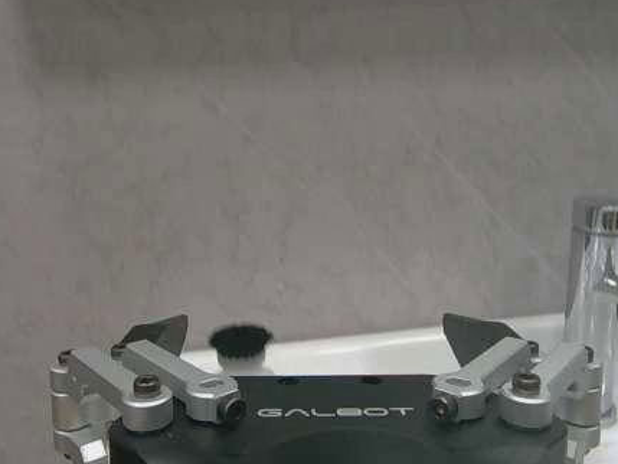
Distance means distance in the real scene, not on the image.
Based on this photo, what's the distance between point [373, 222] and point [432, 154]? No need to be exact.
3 in
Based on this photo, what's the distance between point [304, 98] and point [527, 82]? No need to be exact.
8 in
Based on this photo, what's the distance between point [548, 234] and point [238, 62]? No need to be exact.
13 in
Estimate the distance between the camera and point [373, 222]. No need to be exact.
20 in
